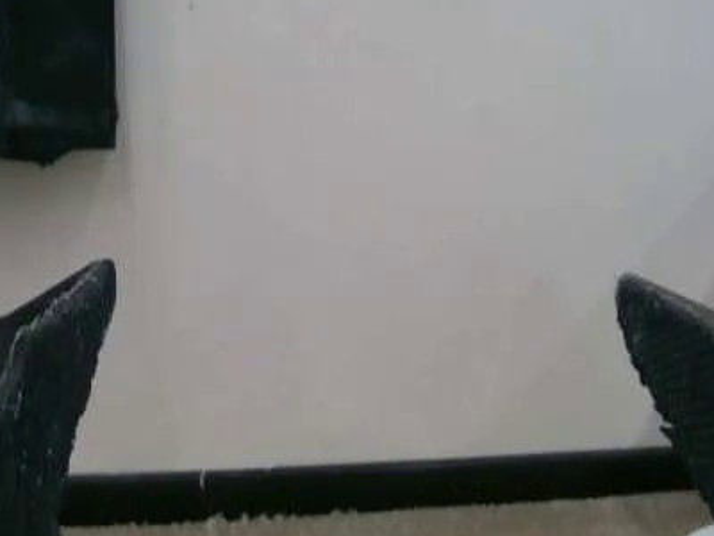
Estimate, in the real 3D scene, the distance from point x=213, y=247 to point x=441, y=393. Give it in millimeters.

304 mm

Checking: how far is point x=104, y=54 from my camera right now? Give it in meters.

0.493 m

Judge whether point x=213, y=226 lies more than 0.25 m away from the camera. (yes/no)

yes

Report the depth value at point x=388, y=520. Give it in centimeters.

71.5 cm

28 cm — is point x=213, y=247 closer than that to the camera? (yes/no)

no

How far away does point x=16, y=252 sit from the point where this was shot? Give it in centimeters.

55.2 cm

